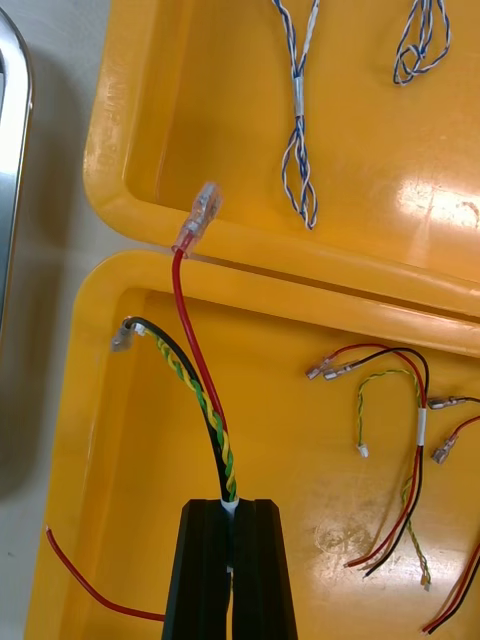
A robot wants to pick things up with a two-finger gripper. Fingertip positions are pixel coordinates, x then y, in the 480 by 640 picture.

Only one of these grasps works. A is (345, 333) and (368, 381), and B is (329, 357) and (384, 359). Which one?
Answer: A

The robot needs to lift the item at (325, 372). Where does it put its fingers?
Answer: [[335, 334], [351, 383]]

